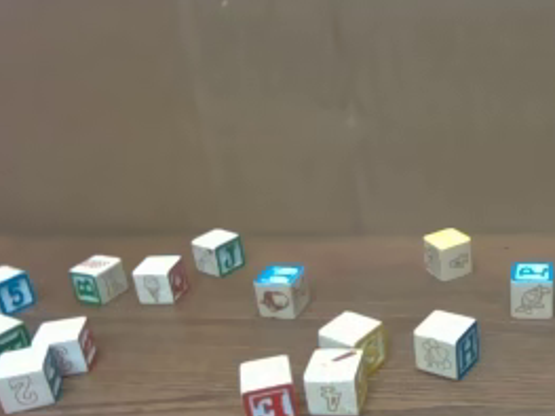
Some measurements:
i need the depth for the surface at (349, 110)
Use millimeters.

602 mm

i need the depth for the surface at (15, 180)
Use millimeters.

771 mm

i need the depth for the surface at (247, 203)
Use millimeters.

678 mm

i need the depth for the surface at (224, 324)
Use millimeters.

535 mm

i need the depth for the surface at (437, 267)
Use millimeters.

532 mm

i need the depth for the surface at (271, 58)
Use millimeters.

609 mm

